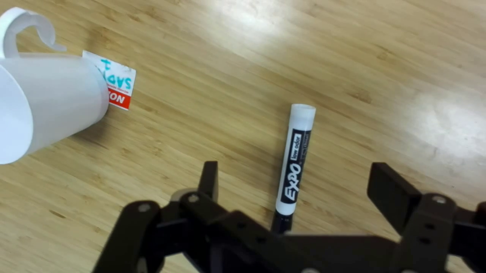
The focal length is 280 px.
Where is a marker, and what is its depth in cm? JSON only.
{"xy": [302, 112], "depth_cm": 21.2}
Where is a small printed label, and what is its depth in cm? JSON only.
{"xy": [301, 135], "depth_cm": 21.7}
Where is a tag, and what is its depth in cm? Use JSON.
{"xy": [119, 74], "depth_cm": 24.0}
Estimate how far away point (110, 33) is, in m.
0.230
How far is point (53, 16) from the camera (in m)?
0.233
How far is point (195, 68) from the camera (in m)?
0.227
